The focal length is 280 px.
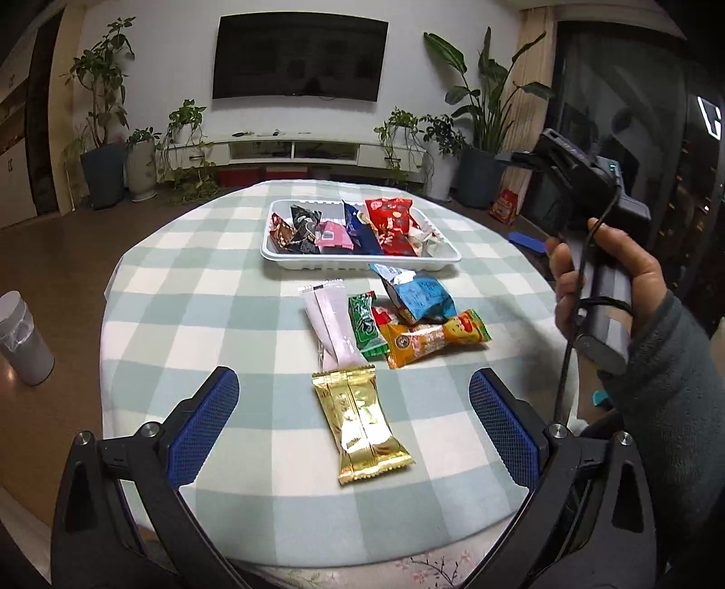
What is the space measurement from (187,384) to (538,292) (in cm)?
51.8

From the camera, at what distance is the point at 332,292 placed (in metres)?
0.295

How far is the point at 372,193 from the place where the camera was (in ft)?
2.246

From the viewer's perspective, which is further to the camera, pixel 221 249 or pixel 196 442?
pixel 221 249

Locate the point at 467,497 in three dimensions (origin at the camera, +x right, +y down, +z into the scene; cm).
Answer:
(8.7, 15.8, 15.8)

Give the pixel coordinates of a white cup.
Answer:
(23,335)

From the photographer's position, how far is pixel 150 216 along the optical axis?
1.622 meters

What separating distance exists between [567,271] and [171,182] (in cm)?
261.2

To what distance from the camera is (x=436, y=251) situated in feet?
1.370

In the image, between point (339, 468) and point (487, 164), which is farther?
point (487, 164)

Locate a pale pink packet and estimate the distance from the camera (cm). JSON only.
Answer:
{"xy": [331, 322], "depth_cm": 27.1}

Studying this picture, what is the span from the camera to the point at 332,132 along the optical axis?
213.2 cm

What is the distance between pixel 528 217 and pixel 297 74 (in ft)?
8.879

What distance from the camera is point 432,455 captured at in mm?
191

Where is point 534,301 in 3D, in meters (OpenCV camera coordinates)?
(0.293, 0.016, 0.387)

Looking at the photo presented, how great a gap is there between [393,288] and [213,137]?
94.42 inches

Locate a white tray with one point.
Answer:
(363, 264)

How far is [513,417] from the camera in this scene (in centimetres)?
7.4

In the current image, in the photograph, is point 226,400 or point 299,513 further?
point 299,513

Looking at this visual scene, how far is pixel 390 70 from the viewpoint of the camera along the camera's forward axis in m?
1.864
